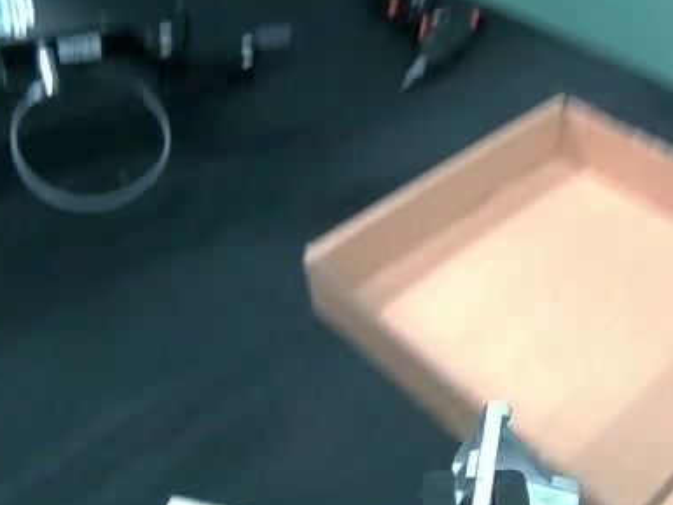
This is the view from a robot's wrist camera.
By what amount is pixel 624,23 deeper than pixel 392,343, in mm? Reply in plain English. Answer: Measured from the camera, pixel 624,23 sits behind pixel 392,343 by 499 mm.
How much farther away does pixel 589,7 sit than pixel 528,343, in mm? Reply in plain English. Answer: Seen from the camera, pixel 589,7 lies further off than pixel 528,343 by about 508 mm.
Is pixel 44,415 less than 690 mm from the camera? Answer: Yes
